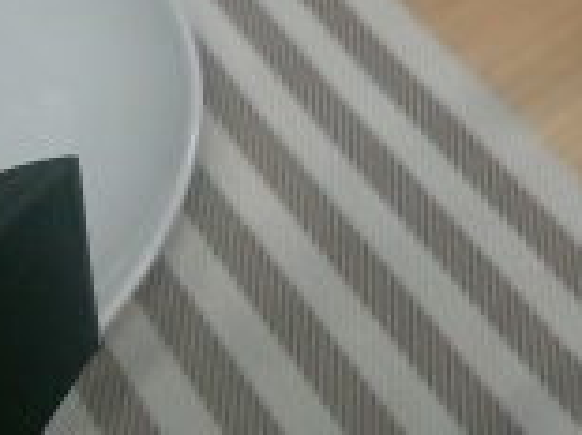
[INFO] the placemat near column 444, row 335 camera range: 20.3 centimetres
[INFO] closest between the spot at pixel column 546, row 54 and the spot at pixel column 467, row 324: The spot at pixel column 467, row 324
[INFO] distance from camera to the spot at pixel column 463, row 73: 24.2 centimetres
[INFO] the spot at pixel column 35, row 136 observed depth: 23.9 centimetres
[INFO] true distance the placemat near column 444, row 335 to the spot at pixel column 384, row 178: 4.8 centimetres
